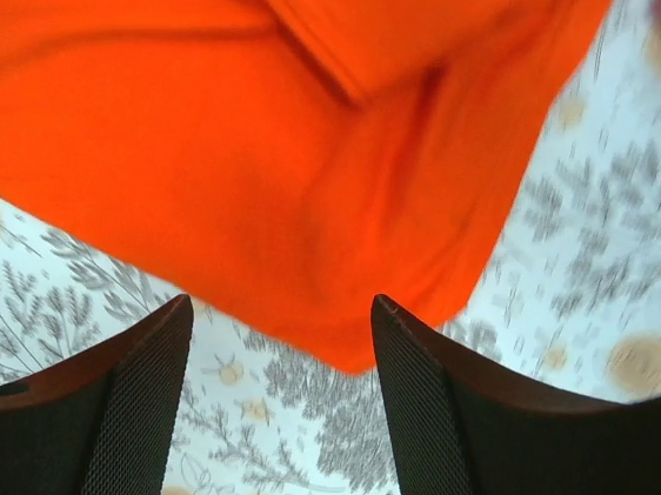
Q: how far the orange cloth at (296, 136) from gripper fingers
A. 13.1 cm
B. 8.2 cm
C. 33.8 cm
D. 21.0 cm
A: A. 13.1 cm
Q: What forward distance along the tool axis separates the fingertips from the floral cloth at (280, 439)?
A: 1.0 cm
